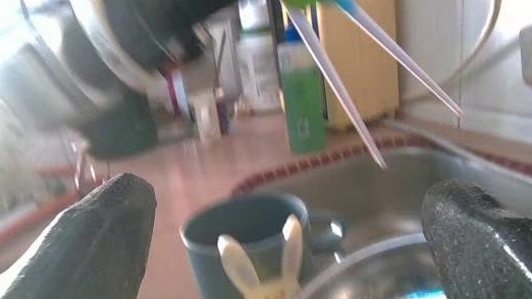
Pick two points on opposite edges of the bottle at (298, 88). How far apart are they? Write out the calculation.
Real span ≈ 6.2 cm
Endpoints: (283, 90), (322, 85)
Span in pixels = sqrt((322 - 283)^2 + (90 - 85)^2) = 39 px
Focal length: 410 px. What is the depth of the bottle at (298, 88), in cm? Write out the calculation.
Depth = focal length * real span / span in pixels = 410 * 6.2 / 39 = 65.2 cm
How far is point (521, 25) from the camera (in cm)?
53.8
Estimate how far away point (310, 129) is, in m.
0.650
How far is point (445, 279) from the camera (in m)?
0.086
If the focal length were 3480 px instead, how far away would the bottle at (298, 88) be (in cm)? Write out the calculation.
Depth = focal length * real span / span in pixels = 3480 * 6.2 / 39 = 553.2 cm
